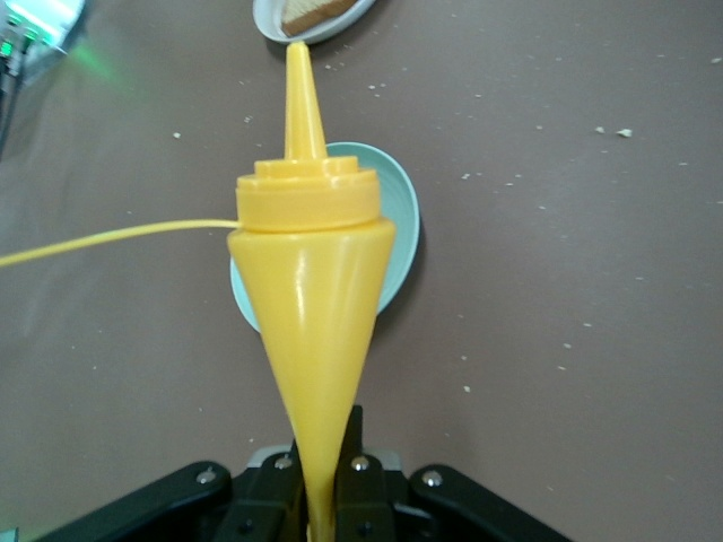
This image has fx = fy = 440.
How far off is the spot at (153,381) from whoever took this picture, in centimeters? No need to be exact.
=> 47
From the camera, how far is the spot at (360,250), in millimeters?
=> 109
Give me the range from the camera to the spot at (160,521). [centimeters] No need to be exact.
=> 9
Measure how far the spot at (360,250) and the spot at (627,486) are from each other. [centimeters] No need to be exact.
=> 26
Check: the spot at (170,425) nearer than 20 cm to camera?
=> No.
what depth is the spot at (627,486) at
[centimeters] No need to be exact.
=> 26
